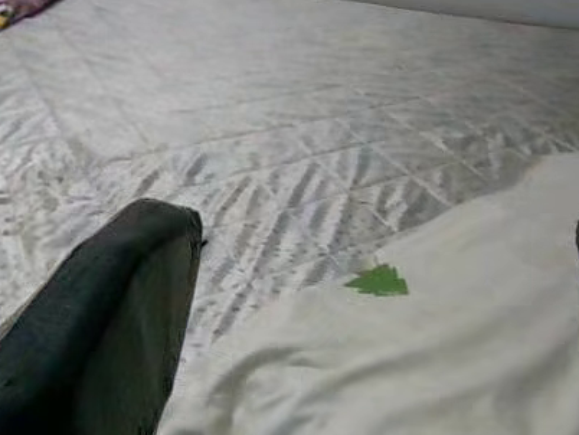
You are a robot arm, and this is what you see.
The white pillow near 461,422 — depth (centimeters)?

33.0 cm

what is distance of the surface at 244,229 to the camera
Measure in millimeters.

702 mm

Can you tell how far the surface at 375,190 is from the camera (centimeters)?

77.3 cm

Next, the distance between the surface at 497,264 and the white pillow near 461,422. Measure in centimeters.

13.7 cm

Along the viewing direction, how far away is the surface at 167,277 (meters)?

0.088 m

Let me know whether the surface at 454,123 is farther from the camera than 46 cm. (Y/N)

Y

